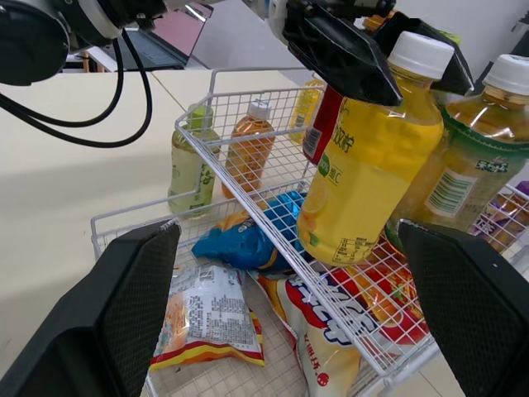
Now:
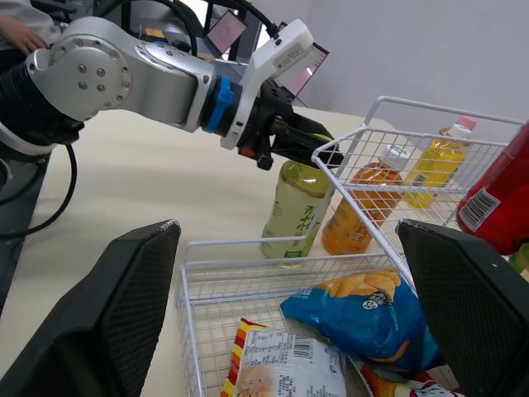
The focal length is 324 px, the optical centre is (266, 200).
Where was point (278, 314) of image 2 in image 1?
[191, 257]
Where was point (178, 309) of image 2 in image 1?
hidden
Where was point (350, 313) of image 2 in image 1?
[233, 238]
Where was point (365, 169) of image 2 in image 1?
[240, 124]
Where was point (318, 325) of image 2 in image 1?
[219, 256]
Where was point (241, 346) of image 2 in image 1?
hidden
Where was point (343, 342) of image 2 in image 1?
[237, 262]
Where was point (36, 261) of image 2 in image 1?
out of view
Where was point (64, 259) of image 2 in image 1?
out of view
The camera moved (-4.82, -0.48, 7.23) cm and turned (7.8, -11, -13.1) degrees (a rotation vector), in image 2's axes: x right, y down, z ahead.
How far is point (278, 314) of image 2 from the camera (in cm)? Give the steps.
Match in image 1: (191, 257)
Lens distortion: small
Without the rotation = (191, 257) rotated by (-7.8, 11, 13.1) degrees = (237, 289)
Shift in x = 237 − 278 = -41 px
Pixels from centre = 237 − 266 = -29 px
Depth = (focal length × move right − pixels from centre × move ahead) / shift = (324 × (-4.82) − (-29) × 7.23) / (-41) = (-1561.68 − (-209.67)) / (-41) = -1352.01 / (-41) = 33.0 cm
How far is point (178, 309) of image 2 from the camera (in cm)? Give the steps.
Match in image 1: hidden, so can't triangulate
Depth ≈ 30.7 cm
